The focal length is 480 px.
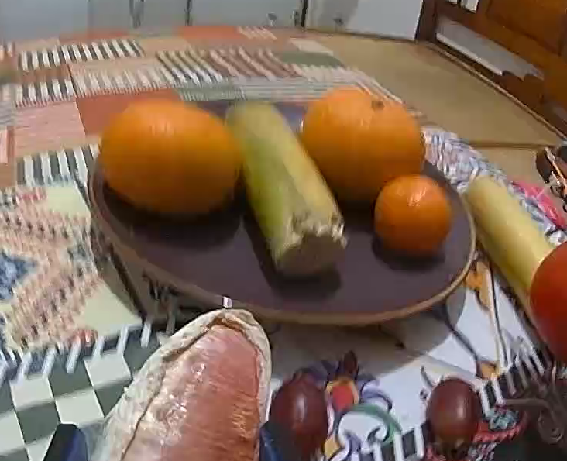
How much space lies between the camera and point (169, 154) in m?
0.190

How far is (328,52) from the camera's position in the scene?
1.247 meters

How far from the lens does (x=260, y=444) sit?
105mm

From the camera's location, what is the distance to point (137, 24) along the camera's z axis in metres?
1.597

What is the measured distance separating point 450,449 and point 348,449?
4.2 centimetres

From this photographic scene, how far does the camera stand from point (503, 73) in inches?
55.16

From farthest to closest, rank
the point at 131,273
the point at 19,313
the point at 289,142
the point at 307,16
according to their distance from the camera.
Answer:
the point at 307,16, the point at 289,142, the point at 131,273, the point at 19,313

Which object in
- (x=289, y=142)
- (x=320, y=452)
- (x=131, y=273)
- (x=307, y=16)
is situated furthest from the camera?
(x=307, y=16)

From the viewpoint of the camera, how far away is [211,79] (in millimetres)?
924

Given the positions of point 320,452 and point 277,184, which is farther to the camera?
point 277,184

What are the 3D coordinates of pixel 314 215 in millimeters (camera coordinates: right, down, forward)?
(12, -6, 183)

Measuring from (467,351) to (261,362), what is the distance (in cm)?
12.2

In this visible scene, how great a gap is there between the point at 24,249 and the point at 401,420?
0.611ft

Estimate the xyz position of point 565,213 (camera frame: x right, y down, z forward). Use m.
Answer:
(0.550, -0.057, 0.804)

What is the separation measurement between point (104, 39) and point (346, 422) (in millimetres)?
1183

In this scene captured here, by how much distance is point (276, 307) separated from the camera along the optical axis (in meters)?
0.173

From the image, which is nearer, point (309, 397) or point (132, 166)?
point (309, 397)

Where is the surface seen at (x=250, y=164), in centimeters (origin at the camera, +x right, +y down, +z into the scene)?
(-1.4, -3.0, 21.9)

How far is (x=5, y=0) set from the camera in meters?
1.577

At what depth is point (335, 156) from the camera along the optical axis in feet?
0.755

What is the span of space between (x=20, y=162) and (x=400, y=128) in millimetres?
562

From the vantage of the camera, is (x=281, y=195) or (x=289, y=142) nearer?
(x=281, y=195)

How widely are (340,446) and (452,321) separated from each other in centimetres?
9.2
